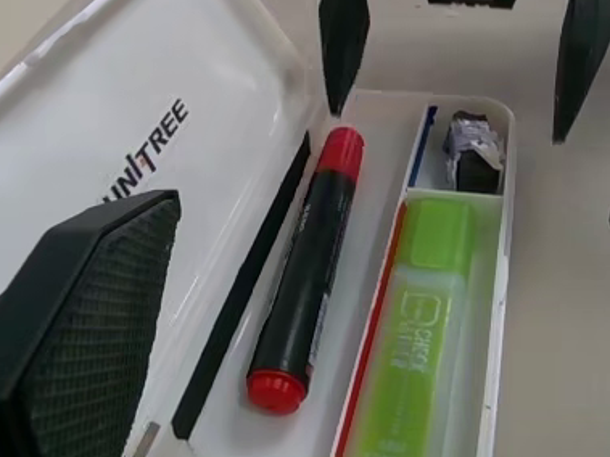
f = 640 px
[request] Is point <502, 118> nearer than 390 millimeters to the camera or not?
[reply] yes
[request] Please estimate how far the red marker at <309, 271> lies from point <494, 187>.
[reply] ~80 millimeters
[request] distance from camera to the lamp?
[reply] lamp not visible
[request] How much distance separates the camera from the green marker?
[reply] ~184 millimeters
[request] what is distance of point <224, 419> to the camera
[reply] ~194 millimeters
